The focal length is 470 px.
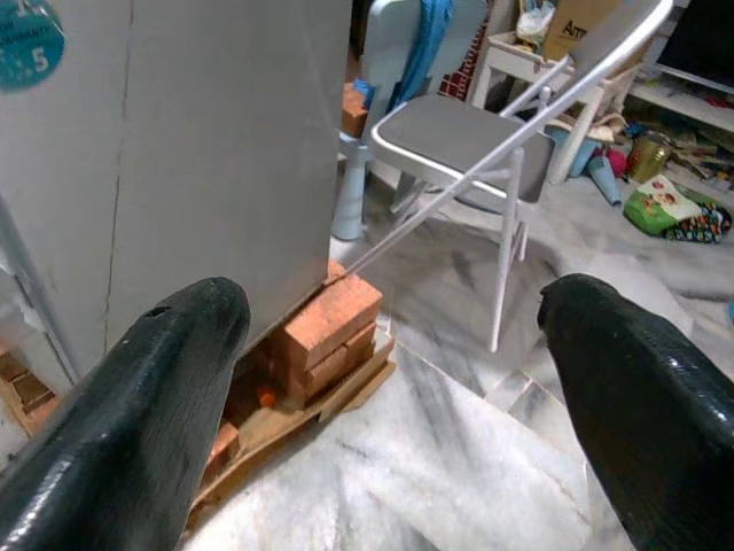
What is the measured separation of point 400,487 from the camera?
0.861 meters

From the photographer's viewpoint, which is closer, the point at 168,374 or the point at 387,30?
the point at 168,374

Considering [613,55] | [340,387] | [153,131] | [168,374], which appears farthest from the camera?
[340,387]

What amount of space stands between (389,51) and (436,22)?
123 millimetres

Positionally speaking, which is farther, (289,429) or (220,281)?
(289,429)

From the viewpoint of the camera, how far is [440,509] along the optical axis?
84.3 cm

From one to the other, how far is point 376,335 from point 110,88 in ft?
2.617

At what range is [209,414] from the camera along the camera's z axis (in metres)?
0.085

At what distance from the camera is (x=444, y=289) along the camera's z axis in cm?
126.1

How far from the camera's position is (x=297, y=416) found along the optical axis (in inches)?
35.36

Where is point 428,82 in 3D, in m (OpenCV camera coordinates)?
(0.156, -0.481, 1.182)

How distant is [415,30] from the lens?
1054mm

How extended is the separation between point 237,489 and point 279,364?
0.755 feet

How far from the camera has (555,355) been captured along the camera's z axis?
99mm

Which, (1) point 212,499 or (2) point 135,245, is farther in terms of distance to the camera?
(1) point 212,499

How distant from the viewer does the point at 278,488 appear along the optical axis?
0.832 metres

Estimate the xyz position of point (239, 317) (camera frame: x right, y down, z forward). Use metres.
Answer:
(-0.027, 0.010, 0.100)

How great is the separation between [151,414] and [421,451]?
0.926 m

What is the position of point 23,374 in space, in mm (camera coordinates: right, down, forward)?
(-532, 159, 723)

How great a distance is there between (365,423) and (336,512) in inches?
7.09

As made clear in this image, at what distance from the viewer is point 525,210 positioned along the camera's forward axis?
2.986 ft

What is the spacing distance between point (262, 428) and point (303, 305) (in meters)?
0.247

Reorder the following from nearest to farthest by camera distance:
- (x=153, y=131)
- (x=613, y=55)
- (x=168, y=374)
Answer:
(x=168, y=374) < (x=153, y=131) < (x=613, y=55)
